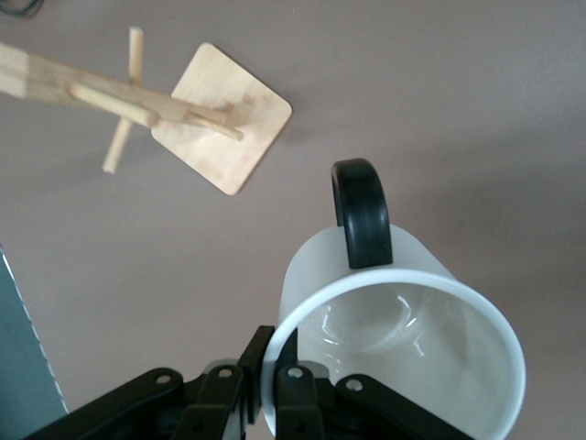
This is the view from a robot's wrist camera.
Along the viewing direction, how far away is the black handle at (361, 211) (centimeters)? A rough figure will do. Estimated at 12 cm.
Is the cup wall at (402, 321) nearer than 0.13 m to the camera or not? nope
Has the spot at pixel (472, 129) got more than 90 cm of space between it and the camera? nope
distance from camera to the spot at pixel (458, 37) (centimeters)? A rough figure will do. 46 cm from the camera.
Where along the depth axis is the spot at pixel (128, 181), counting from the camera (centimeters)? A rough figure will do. Close to 57 cm.
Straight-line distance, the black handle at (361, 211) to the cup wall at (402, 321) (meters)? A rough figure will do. approx 0.11 m
